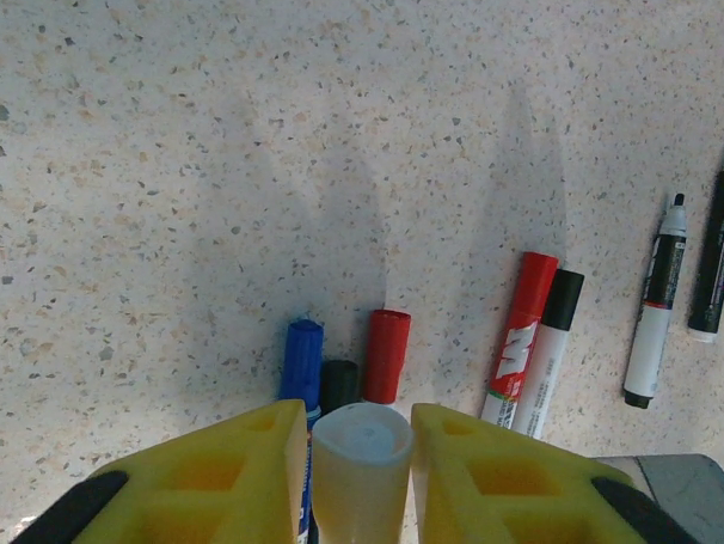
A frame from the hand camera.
- Pushing the black pen at column 716, row 251 over toward the red pen at column 519, row 335: left or right, camera view?
- Left.
- Rotate this picture by 180°. Which side is the red pen at column 519, row 335 on relative to the black pen at column 716, row 251, right or left?
- Right.
